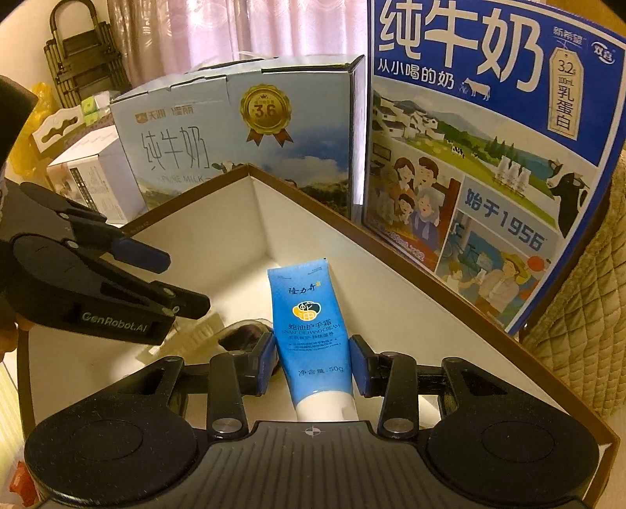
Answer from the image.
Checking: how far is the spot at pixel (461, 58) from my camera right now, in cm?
I'd say 14.8 cm.
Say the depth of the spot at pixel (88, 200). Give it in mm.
The spot at pixel (88, 200) sits about 374 mm away.
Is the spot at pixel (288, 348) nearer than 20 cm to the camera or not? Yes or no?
Yes.
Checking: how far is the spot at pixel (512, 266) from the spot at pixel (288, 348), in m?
Roughly 0.193 m.
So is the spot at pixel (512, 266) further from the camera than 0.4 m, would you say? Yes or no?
No.
